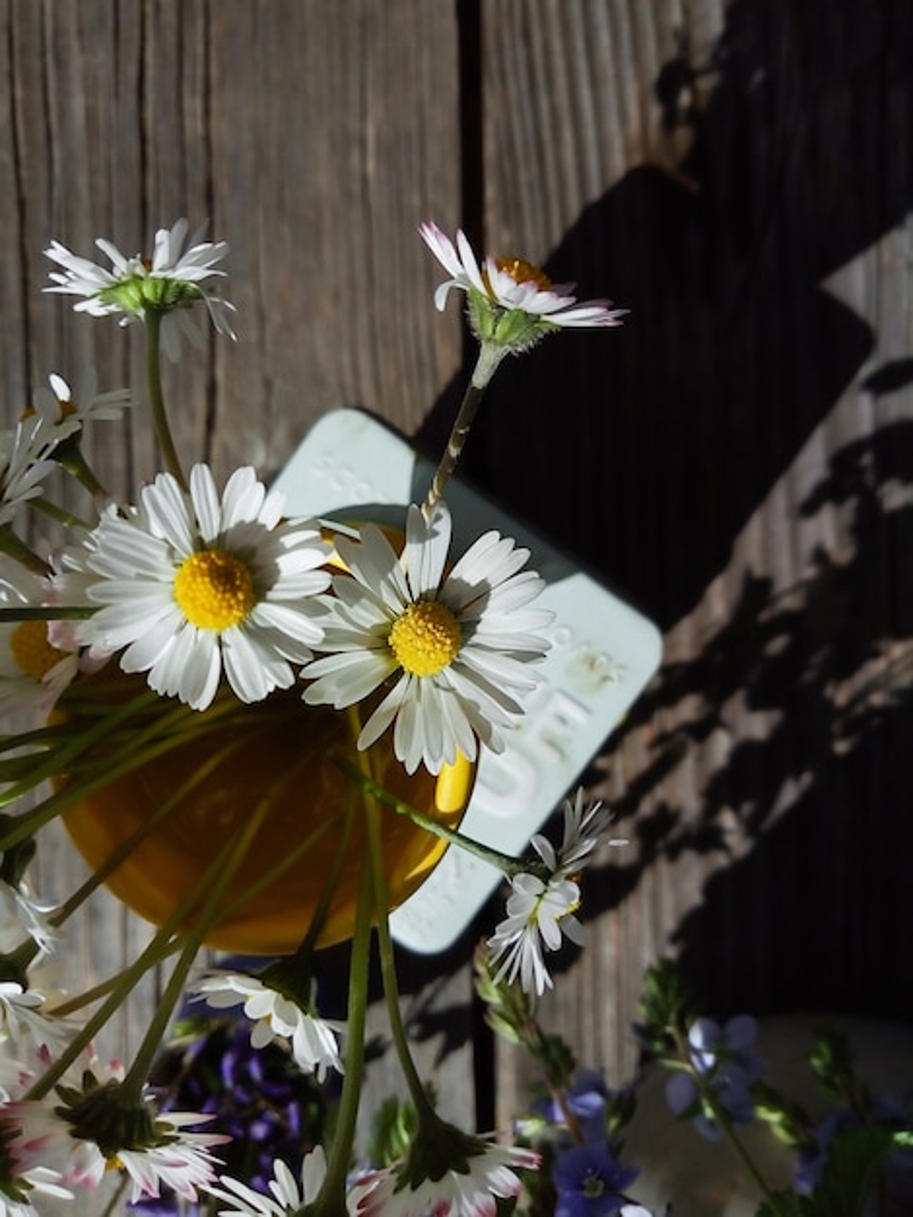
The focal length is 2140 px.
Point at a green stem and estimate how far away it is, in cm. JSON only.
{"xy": [389, 967], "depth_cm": 20.5}
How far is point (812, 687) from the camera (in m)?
0.311
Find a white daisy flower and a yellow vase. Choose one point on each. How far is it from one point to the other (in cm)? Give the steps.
White daisy flower: at (202, 588), depth ≈ 19.5 cm
Yellow vase: at (245, 786), depth ≈ 23.8 cm
Difference in the image plane ≈ 2.2 cm
Depth difference = 23.8 - 19.5 = 4.3 cm
Straight-line distance = sqrt(difference in the image plane^2 + depth difference^2) = sqrt(2.2^2 + 4.3^2) = 4.8 cm
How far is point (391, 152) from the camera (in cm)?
31.0
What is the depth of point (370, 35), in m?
0.309
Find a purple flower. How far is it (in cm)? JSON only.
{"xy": [717, 1072], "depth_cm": 26.9}
